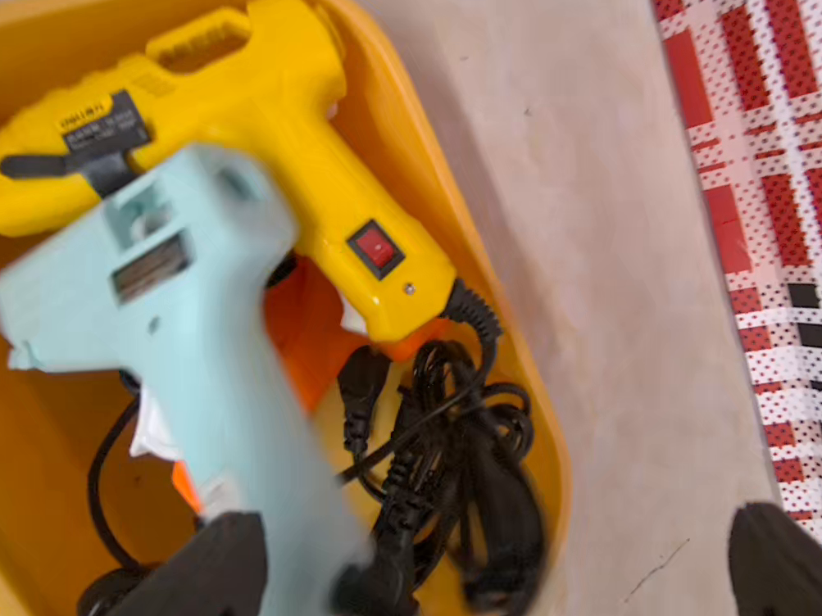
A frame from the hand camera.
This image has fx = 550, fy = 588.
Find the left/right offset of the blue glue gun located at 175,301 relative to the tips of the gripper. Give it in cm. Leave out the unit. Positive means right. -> -8.2
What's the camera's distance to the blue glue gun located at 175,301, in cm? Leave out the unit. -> 14.2
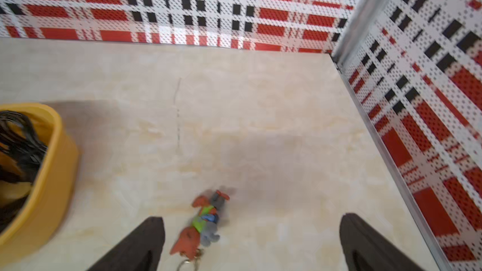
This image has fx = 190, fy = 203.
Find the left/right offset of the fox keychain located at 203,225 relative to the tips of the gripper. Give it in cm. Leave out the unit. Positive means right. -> -5.6
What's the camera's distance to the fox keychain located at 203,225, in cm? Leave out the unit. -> 22.8
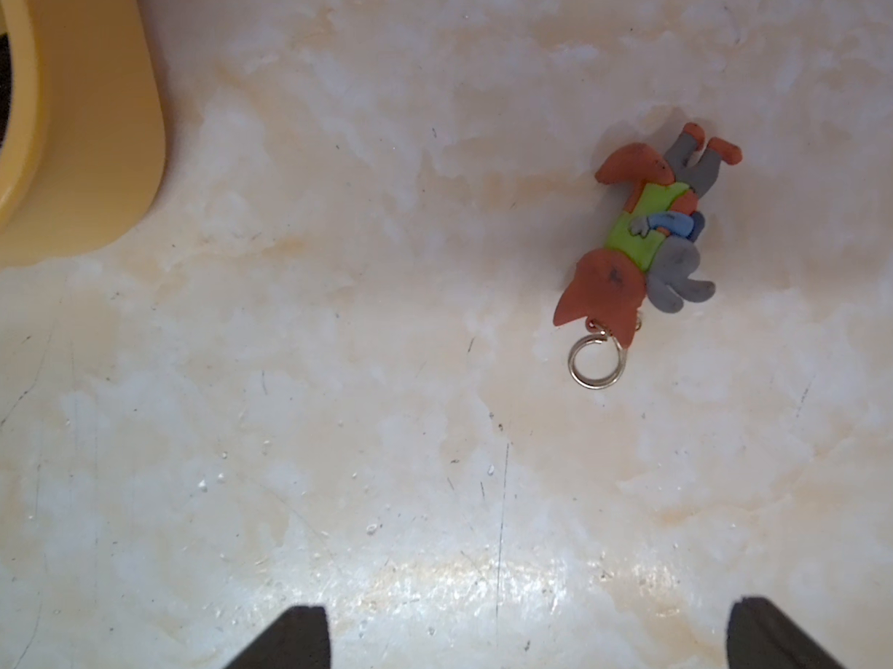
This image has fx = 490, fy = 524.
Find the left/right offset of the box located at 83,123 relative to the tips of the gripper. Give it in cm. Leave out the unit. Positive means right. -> -12.2
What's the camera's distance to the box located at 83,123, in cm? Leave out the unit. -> 13.5
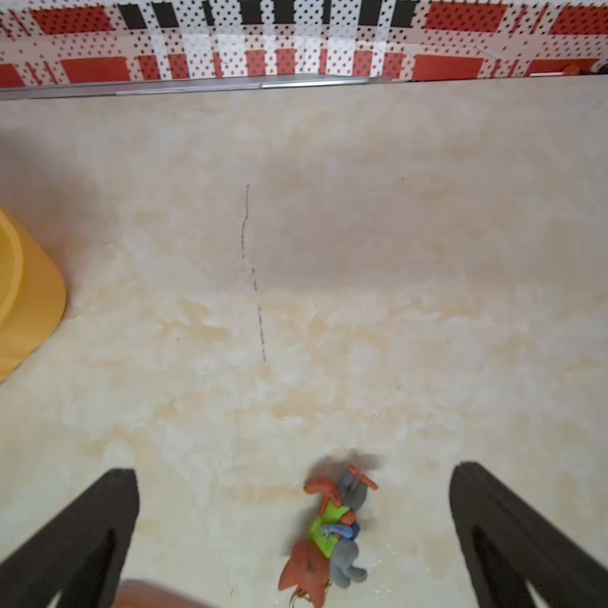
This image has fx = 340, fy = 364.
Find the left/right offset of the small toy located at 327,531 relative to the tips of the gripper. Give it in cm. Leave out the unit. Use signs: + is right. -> 2.4
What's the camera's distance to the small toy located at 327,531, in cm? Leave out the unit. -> 21.7
